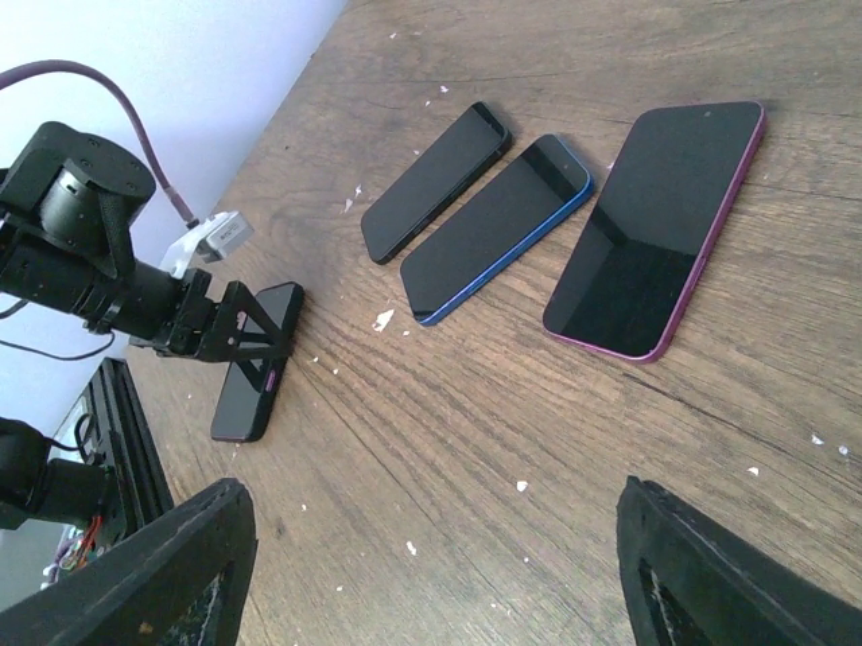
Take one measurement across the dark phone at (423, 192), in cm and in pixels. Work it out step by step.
Actual size ≈ 14.5 cm
Endpoints: (368, 249), (497, 119)
Size in the image = sqrt((497 - 368)^2 + (249 - 119)^2) = 183 px
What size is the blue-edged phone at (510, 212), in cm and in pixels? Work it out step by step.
Actual size ≈ 14.5 cm
Endpoints: (409, 300), (575, 158)
Size in the image = sqrt((575 - 409)^2 + (300 - 158)^2) = 218 px
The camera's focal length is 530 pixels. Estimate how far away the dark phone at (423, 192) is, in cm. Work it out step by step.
Depth = focal length * actual size / size in the image = 530 * 14.5 / 183 = 42.0 cm
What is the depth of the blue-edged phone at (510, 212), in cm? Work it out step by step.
Depth = focal length * actual size / size in the image = 530 * 14.5 / 218 = 35.3 cm
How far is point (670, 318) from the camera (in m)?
0.247
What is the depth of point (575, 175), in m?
0.321
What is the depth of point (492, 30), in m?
0.475
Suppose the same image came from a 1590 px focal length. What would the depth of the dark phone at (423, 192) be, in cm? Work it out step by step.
Depth = focal length * actual size / size in the image = 1590 * 14.5 / 183 = 126.0 cm
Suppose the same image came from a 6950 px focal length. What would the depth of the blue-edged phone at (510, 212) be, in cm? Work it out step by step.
Depth = focal length * actual size / size in the image = 6950 * 14.5 / 218 = 462.3 cm
